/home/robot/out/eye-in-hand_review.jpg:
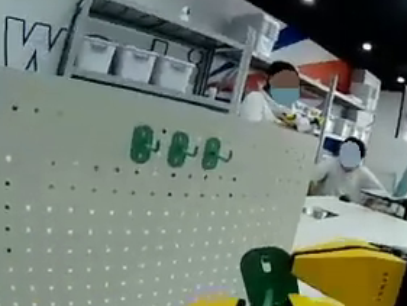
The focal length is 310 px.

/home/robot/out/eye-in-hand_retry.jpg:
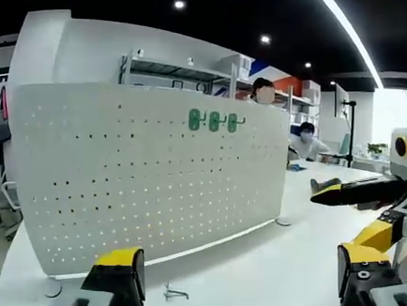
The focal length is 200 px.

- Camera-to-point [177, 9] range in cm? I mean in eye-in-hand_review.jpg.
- approximately 287.2 centimetres
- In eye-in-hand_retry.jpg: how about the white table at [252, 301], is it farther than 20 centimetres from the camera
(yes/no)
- yes
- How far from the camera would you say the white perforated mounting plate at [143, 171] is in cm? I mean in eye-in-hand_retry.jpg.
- approximately 36.8 centimetres
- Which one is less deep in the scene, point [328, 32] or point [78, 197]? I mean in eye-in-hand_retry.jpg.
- point [78, 197]
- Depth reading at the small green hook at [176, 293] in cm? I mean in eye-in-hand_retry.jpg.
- approximately 30.5 centimetres
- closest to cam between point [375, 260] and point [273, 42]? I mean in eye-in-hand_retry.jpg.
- point [375, 260]
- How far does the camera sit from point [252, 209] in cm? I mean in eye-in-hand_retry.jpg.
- approximately 54.9 centimetres
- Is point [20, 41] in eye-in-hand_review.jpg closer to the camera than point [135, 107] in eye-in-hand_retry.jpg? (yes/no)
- no
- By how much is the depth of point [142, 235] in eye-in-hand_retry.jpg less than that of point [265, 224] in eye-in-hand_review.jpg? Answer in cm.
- 13.9 centimetres
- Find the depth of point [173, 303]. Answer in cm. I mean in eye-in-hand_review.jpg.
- approximately 43.5 centimetres
